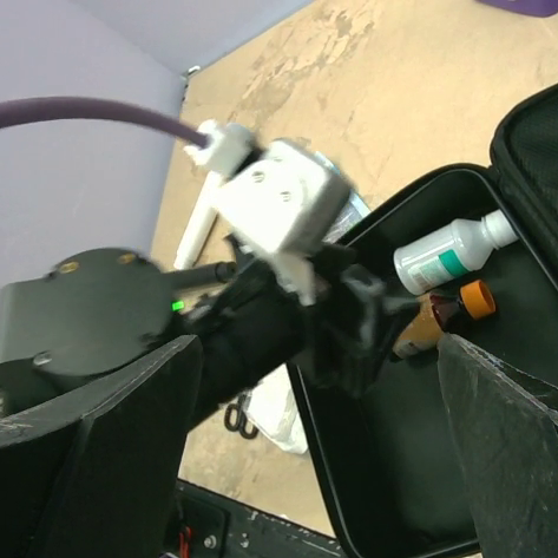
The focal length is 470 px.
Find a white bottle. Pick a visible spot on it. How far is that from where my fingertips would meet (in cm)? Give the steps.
Where the fingertips would meet: at (316, 346), depth ~ 14.9 cm
White bottle: at (457, 250), depth ~ 37.6 cm
Ahead = object depth - fingertip depth = 37.6 - 14.9 = 22.7 cm
Right of the fingertips ~ 11.2 cm
Down from the fingertips ~ -5.0 cm
Distance = sqrt(ahead**2 + right**2 + down**2) = sqrt(22.7**2 + 11.2**2 + (-5.0)**2) = 25.8 cm
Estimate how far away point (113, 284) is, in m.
0.189
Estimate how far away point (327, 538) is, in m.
0.442
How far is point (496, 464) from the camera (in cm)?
9.8
